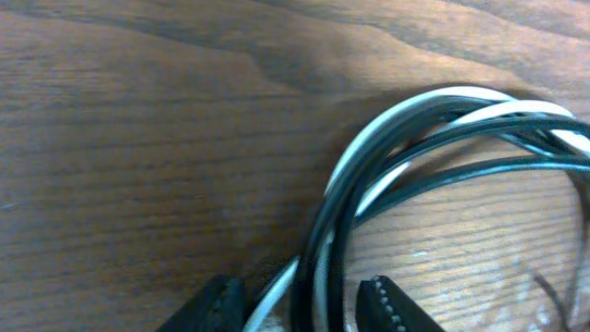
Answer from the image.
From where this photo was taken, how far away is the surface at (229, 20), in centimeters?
Maybe 9.7 centimeters.

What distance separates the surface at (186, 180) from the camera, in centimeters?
9.5 centimeters.

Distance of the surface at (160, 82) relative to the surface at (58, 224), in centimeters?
4.3 centimeters

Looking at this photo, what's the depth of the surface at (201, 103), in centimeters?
It's about 9.6 centimeters away.

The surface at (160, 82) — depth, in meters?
Maybe 0.093 meters.

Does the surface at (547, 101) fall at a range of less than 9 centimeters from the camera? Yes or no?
No.

